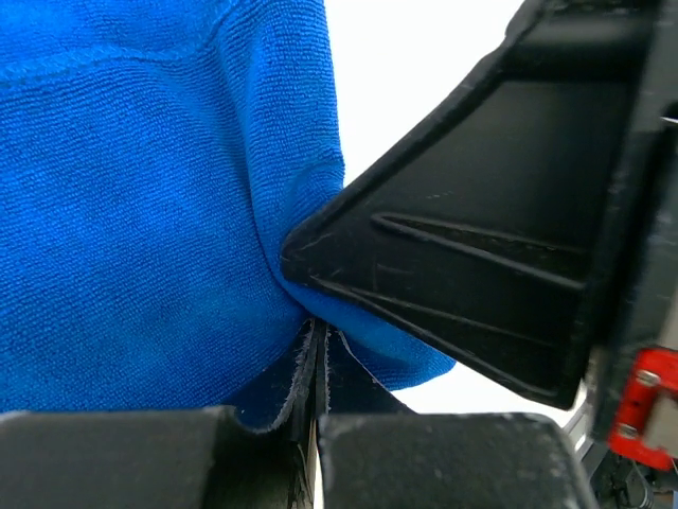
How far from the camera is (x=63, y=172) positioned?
0.102m

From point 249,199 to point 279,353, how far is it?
1.95 inches

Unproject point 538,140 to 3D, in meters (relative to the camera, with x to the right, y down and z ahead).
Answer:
(0.033, -0.020, 0.071)

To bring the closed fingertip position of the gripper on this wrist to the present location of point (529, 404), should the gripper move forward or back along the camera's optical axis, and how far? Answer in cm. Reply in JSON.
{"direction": "forward", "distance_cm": 9.2}

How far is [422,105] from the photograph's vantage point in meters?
0.202

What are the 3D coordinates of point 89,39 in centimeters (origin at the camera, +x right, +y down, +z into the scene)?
(-6.9, -5.9, 11.0)

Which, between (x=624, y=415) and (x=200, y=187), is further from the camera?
(x=200, y=187)

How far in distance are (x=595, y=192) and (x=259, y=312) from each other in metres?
0.095

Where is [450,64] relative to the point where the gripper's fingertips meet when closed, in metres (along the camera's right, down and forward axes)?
(0.064, -0.127, 0.069)

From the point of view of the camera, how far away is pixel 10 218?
0.096 meters

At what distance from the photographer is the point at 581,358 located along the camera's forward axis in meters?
0.069

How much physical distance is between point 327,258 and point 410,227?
0.026 meters

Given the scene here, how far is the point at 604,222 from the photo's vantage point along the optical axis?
60 mm

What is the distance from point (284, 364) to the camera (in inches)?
3.95

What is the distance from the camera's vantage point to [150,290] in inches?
4.35

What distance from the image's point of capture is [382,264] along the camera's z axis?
3.80 inches

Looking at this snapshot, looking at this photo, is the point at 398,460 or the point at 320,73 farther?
the point at 320,73

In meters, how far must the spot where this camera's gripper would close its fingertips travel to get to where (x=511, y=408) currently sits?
0.142

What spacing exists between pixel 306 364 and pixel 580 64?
3.19 inches

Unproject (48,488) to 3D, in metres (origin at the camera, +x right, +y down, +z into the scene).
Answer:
(-0.021, 0.017, 0.029)

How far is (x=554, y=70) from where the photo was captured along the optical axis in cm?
6.3

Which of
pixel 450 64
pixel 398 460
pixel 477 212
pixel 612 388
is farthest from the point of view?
pixel 450 64

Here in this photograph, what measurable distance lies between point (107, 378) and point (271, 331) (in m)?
0.046

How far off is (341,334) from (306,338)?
0.011 metres

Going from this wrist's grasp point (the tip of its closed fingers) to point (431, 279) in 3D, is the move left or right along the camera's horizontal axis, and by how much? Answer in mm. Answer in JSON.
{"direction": "right", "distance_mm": 27}

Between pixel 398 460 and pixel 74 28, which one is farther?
pixel 74 28

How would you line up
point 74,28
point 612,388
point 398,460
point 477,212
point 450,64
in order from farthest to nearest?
point 450,64
point 74,28
point 477,212
point 612,388
point 398,460
